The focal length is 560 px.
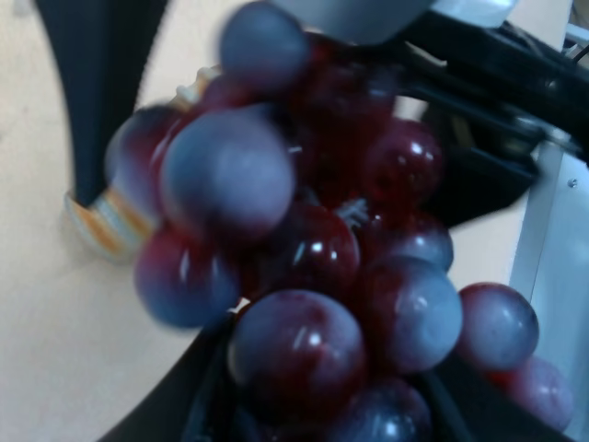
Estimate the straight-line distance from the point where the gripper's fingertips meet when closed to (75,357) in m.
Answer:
0.277

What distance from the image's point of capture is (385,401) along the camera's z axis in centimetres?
8.5

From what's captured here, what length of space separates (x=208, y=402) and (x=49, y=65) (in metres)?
0.344

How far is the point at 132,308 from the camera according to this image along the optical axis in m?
0.357

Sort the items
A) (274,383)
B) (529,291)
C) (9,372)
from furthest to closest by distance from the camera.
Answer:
(529,291) → (9,372) → (274,383)

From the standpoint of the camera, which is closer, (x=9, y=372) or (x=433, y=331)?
(x=433, y=331)

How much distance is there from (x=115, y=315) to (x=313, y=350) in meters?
0.303

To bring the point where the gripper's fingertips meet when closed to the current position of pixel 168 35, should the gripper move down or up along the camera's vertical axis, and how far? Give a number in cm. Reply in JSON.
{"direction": "up", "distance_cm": 15.2}

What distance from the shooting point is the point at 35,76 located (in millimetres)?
366

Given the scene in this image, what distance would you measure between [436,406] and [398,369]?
0.010 m

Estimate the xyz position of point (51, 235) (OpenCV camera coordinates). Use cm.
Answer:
(-15.5, 0.8, 35.7)

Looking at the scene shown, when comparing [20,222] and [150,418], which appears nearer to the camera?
[150,418]

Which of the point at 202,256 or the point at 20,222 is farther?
the point at 20,222

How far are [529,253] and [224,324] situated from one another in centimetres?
48.3

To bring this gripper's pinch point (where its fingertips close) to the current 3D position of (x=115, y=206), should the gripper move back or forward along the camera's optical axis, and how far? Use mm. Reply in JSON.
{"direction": "forward", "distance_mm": 204}

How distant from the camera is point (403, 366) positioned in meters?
0.089

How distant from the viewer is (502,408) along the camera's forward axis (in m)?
0.081

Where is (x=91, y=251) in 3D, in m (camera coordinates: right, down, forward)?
(-0.130, 0.019, 0.358)

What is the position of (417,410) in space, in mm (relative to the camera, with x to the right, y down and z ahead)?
(18, 28, 83)

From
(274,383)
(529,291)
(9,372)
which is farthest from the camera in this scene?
(529,291)

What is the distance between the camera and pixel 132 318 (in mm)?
356

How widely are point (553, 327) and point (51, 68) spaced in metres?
0.465

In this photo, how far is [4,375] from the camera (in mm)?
347

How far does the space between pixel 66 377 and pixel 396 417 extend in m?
0.316

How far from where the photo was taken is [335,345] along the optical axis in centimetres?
8.0

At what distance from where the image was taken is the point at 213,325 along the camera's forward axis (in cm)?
9.7

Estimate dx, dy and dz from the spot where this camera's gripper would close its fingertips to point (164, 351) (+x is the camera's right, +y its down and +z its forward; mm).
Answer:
(-87, 54, 236)
